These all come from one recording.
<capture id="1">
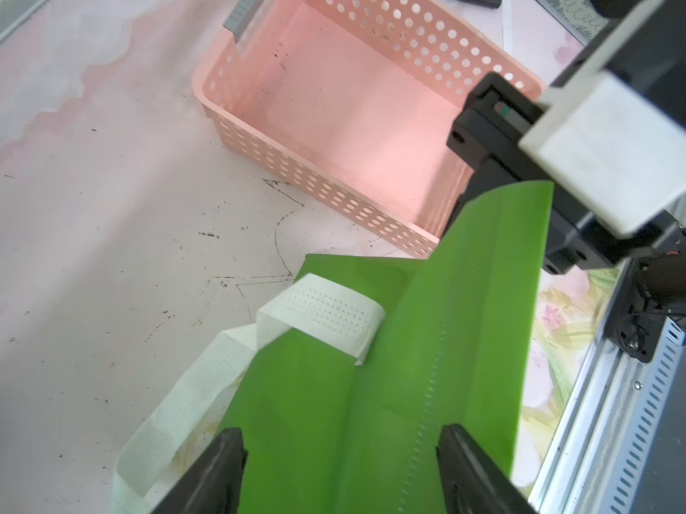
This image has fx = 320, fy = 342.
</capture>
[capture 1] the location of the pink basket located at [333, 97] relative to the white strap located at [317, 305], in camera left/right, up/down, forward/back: 0.1 in right, 7.8 in up and 8.8 in forward
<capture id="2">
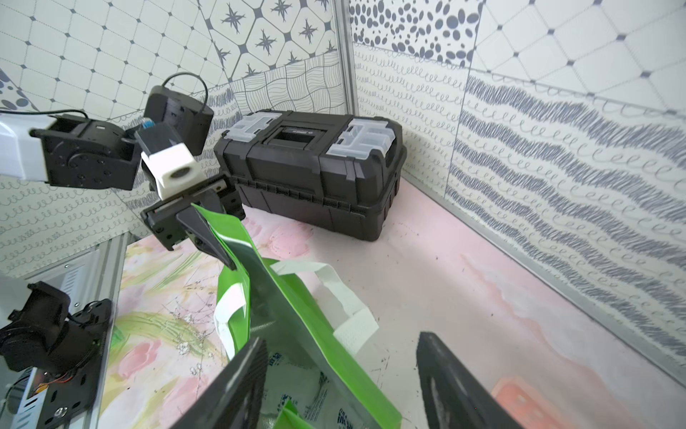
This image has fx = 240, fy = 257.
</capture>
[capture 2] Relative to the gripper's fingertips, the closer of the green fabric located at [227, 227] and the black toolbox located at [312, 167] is the green fabric.
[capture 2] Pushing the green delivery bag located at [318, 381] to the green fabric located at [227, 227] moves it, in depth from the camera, closer
